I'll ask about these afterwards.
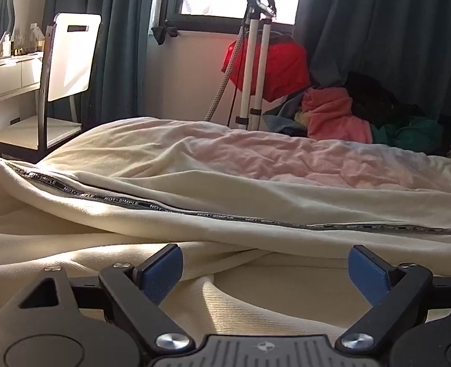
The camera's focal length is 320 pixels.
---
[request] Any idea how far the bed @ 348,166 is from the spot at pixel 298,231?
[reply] 0.293 m.
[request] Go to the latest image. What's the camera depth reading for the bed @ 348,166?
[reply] 0.544 m.
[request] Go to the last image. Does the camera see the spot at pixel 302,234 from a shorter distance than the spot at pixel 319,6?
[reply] Yes.
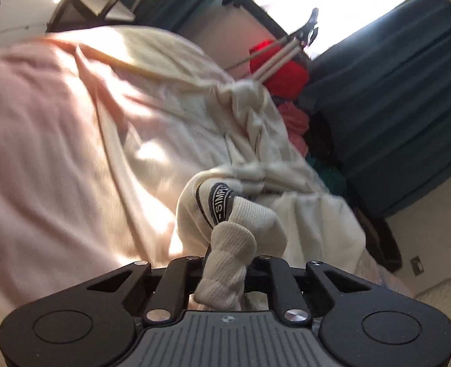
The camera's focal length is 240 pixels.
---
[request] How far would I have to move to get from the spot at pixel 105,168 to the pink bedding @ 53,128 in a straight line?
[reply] 0.066 m.
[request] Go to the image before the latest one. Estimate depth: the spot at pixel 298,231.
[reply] 0.305 m.
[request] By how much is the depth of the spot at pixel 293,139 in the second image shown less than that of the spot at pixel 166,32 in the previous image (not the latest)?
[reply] 0.280 m.
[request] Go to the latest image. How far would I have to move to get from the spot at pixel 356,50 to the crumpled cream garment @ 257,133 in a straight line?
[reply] 1.353 m.
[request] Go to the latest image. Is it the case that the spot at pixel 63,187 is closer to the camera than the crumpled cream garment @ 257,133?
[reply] Yes.
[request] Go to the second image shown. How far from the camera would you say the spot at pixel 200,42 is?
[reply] 1.552 m.
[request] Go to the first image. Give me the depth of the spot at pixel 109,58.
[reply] 1.643 m.
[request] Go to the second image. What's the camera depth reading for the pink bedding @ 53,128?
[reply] 0.167 m.
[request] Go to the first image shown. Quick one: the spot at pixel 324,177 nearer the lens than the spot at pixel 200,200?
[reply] No.
